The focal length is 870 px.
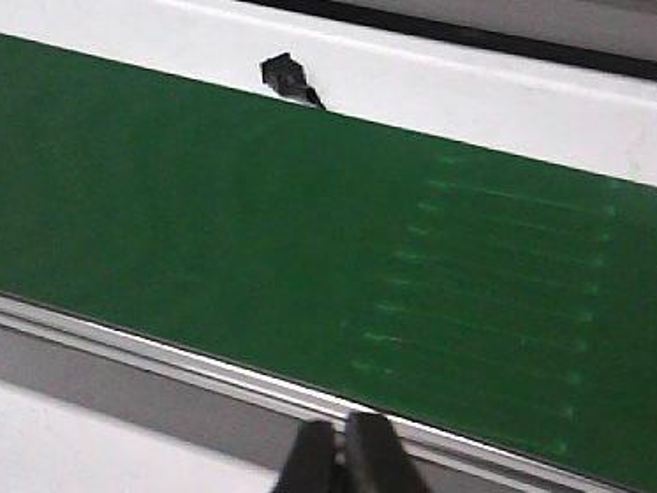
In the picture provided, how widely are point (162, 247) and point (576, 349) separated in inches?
6.60

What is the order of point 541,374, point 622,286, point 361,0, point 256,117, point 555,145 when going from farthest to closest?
point 361,0
point 555,145
point 256,117
point 622,286
point 541,374

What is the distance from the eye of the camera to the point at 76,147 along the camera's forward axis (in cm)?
39.7

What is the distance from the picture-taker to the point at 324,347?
322 millimetres

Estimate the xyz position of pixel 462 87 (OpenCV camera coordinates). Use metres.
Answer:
(0.084, -0.100, 0.541)

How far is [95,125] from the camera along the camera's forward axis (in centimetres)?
40.8

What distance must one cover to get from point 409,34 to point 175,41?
0.157 meters

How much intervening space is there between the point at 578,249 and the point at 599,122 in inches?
7.40

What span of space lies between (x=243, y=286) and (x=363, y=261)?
0.049m

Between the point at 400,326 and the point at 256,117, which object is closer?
the point at 400,326

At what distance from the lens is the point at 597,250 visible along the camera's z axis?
351 millimetres

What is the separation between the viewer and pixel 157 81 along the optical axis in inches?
16.87

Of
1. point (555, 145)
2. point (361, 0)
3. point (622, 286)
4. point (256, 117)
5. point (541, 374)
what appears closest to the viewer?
point (541, 374)

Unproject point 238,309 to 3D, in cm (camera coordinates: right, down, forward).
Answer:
(-3.5, 2.4, 33.5)

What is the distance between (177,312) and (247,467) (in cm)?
8.1

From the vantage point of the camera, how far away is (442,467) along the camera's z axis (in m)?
0.312

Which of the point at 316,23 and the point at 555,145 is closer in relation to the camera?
the point at 555,145

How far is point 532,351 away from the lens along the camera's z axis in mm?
319

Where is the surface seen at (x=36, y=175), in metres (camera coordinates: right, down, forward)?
(-0.129, -0.031, 0.385)

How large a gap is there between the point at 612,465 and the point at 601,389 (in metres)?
0.030

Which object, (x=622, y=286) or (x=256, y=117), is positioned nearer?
(x=622, y=286)

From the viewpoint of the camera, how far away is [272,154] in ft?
1.287

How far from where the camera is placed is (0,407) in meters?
0.389
